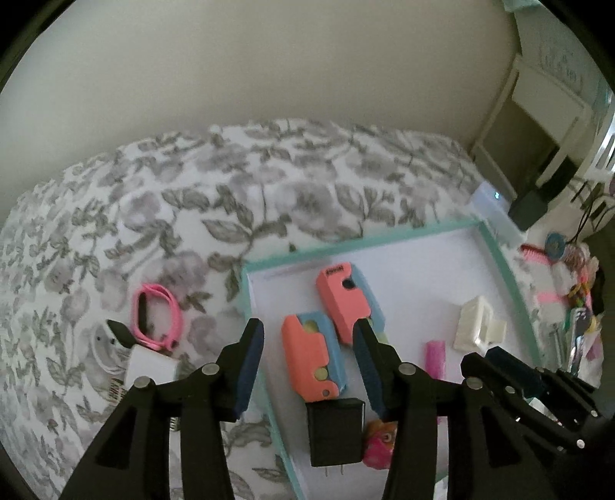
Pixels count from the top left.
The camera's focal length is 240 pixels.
Q1. Determine whether the surface at (358, 126) is positioned at a distance of less than 20 cm from the camera.
A: Yes B: No
A1. B

Q2. what is distance of the surface at (201, 314) to the camera
A: 9.1 cm B: 2.0 cm C: 19.6 cm D: 4.3 cm
A2. C

Q3. depth from camera for the surface at (210, 229)
A: 12.0 cm B: 23.7 cm C: 16.9 cm D: 33.3 cm
A3. B

Q4. For my depth test, please say which of the surface at (420, 132) and the surface at (412, 75) is the farther object.
A: the surface at (420, 132) B: the surface at (412, 75)
A4. A

